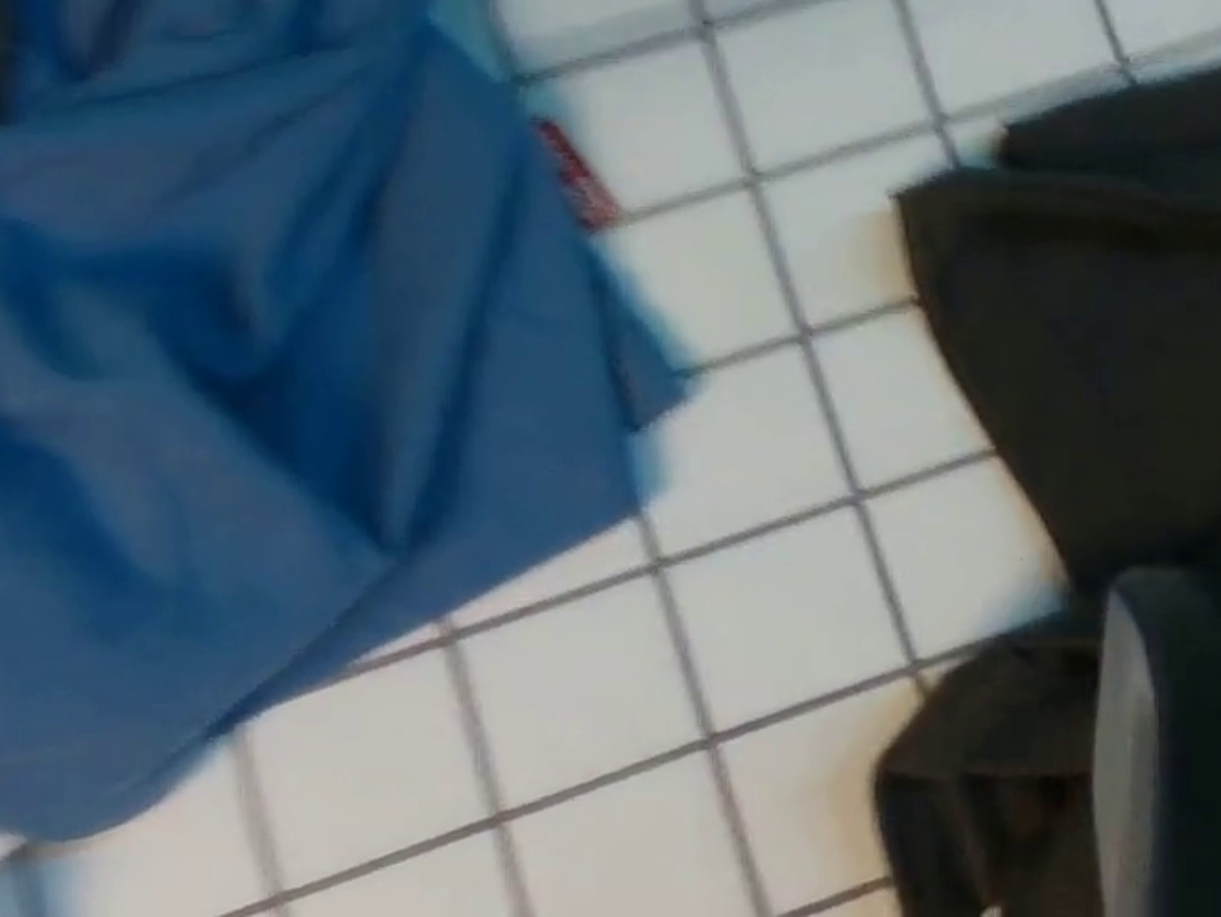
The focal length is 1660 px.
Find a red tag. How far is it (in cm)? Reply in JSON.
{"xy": [587, 194], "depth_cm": 38.5}
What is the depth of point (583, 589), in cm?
36.6
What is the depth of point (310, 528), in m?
0.33
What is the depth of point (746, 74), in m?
0.40
